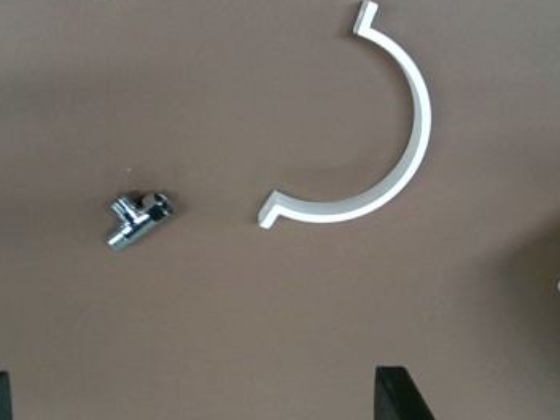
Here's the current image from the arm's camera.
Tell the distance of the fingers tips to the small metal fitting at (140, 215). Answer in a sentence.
The small metal fitting at (140, 215) is located 0.341 m from the end effector's fingertips.
